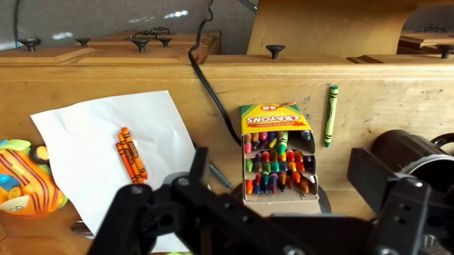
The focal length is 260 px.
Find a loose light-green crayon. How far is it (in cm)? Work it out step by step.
Pixel: (331, 116)
Endpoints: (326, 147), (334, 85)
Span in the image = √((334 - 326)² + (147 - 85)²) = 63 px
Actual span ≈ 8.9 cm
Distance = focal length × actual span / span in the image = 260 × 8.9 / 63 = 36.7 cm
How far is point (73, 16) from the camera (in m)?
1.018
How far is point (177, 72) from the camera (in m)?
0.340
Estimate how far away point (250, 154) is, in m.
0.270
